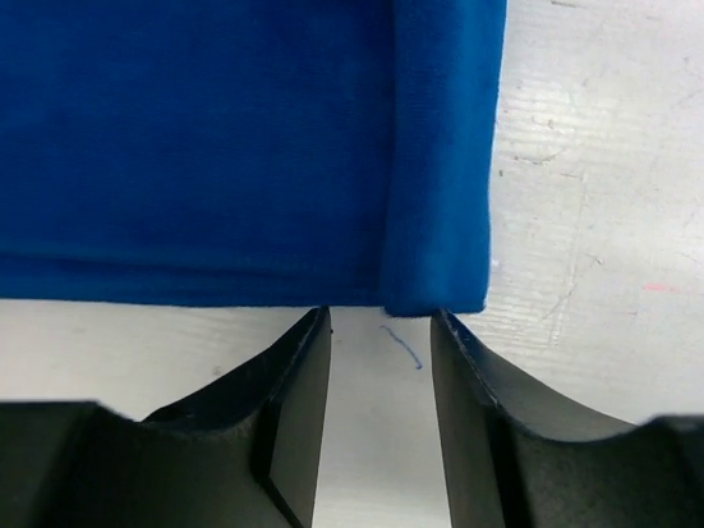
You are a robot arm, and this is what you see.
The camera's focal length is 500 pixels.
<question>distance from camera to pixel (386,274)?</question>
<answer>17.7cm, roughly.</answer>
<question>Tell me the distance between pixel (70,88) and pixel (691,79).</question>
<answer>Just about 23.0cm.</answer>
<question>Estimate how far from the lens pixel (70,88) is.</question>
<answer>Its depth is about 18.3cm.</answer>
